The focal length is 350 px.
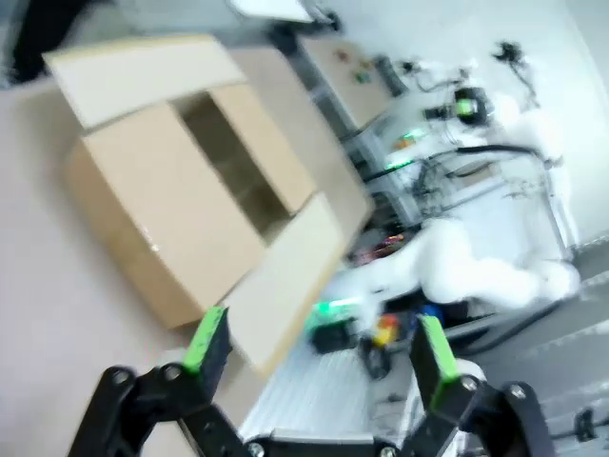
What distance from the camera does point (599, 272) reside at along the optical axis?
238.9 centimetres

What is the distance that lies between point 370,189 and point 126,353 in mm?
1647

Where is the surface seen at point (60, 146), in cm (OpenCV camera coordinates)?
(-33.5, -12.0, 38.1)

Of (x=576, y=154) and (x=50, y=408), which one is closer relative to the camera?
(x=50, y=408)

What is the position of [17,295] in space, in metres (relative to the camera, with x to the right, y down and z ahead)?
(-0.318, 0.069, 0.284)

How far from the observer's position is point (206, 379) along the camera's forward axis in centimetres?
10.3

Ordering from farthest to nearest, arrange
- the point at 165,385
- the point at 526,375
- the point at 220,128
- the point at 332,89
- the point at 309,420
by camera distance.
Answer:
the point at 526,375 > the point at 332,89 > the point at 309,420 > the point at 220,128 > the point at 165,385

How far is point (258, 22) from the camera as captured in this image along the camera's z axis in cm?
260.4

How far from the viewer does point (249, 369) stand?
50.4 cm

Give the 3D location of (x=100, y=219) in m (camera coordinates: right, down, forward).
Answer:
(-0.249, -0.017, 0.371)

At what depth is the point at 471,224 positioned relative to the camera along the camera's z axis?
1825mm

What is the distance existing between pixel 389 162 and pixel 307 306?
1.48m

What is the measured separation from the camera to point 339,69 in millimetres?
1813

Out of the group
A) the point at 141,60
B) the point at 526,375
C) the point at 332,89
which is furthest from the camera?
the point at 526,375

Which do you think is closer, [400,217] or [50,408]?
[50,408]

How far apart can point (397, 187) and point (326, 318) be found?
1.08 meters

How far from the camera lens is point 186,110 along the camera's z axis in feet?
1.73

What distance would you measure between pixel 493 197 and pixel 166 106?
5.870ft

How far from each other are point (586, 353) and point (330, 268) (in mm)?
2873

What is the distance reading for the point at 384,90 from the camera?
233.3 centimetres

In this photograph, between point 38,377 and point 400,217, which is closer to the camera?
point 38,377

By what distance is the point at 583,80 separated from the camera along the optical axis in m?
2.10

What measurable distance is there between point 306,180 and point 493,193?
150.9 centimetres
